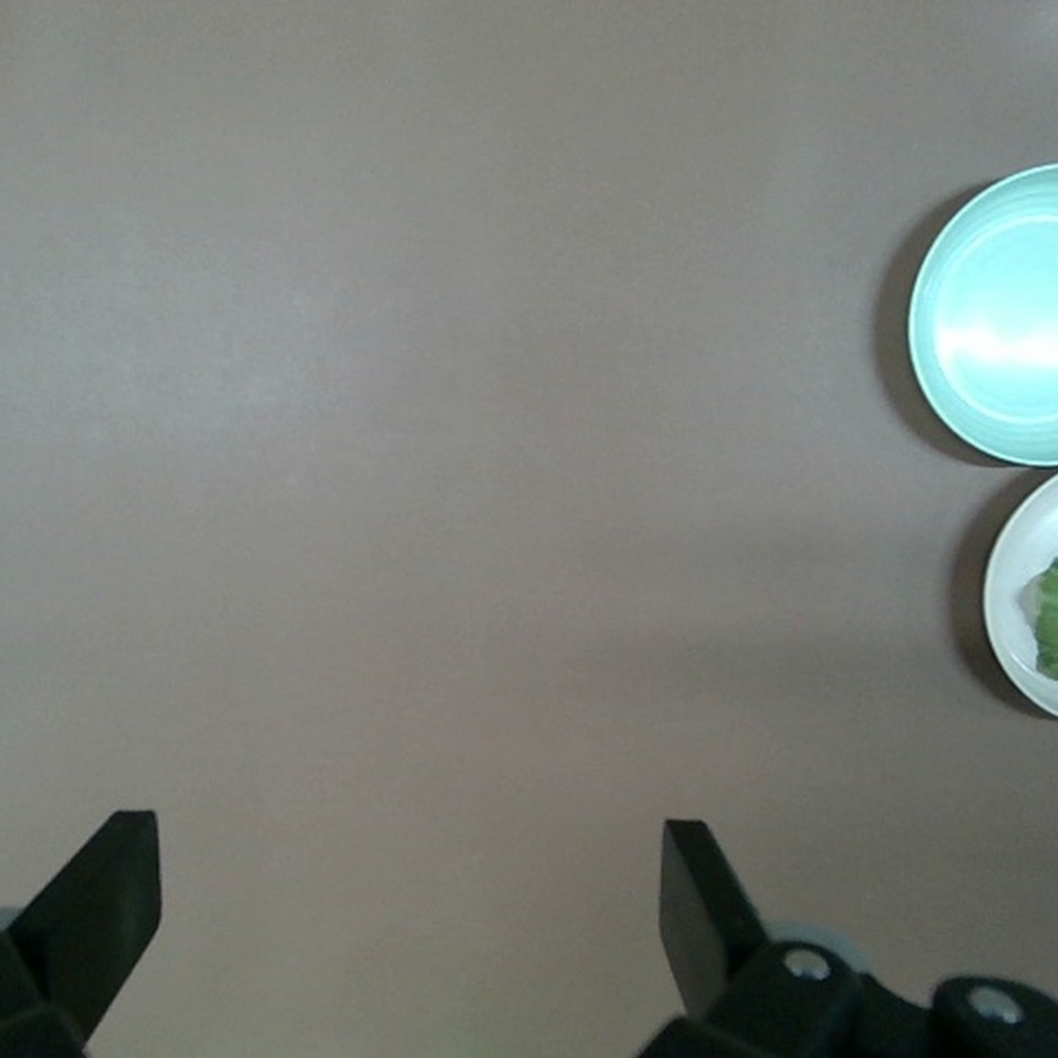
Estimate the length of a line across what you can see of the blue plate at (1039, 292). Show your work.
Real span ≈ 19.6 cm
Edge pixels: (1035, 168), (1035, 463)
Apparent span = 463 − 168 = 295 px
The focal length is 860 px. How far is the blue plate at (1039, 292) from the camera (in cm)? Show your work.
Distance from the camera = focal length × real span / apparent span = 860 × 19.6 / 295 = 57.1 cm
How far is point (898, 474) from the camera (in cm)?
60.9
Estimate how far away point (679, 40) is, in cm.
57.5
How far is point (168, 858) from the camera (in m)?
0.660
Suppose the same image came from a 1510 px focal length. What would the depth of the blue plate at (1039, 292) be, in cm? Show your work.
Distance from the camera = focal length × real span / apparent span = 1510 × 19.6 / 295 = 100.3 cm
